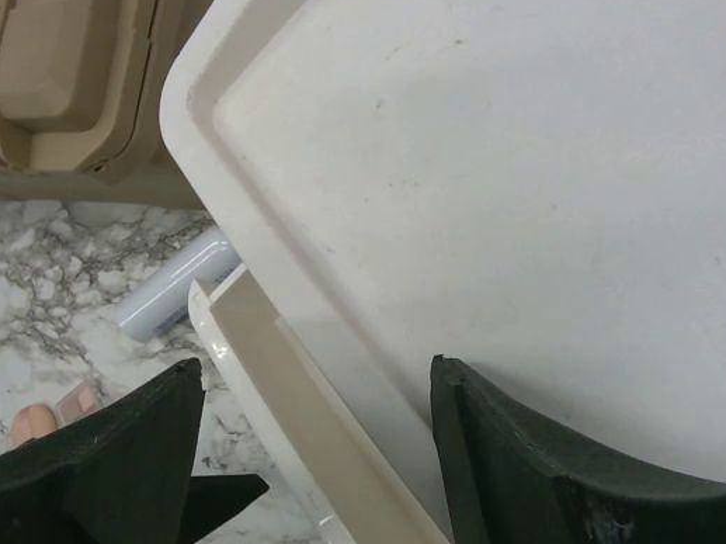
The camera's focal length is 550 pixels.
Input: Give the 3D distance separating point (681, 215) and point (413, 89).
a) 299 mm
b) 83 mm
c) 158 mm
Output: b) 83 mm
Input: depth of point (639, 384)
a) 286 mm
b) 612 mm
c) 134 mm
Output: c) 134 mm
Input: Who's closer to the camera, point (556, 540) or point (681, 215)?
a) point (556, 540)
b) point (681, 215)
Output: a) point (556, 540)
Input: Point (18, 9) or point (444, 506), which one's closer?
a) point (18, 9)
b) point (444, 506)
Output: b) point (444, 506)
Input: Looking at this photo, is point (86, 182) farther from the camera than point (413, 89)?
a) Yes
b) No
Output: a) Yes
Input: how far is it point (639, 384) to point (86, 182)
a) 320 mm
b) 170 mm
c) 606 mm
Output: a) 320 mm
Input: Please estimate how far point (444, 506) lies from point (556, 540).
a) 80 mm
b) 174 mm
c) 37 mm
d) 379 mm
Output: a) 80 mm
